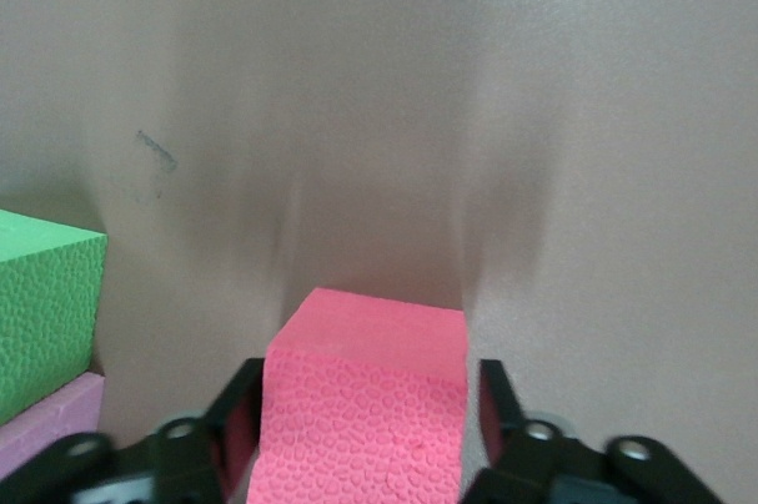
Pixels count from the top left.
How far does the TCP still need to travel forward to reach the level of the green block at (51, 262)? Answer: 6 millimeters
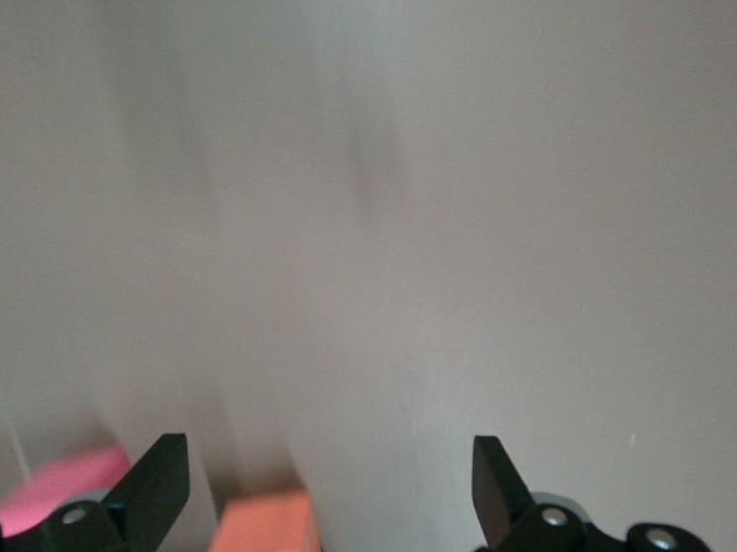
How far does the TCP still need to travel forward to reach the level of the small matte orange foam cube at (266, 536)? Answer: 128 millimeters
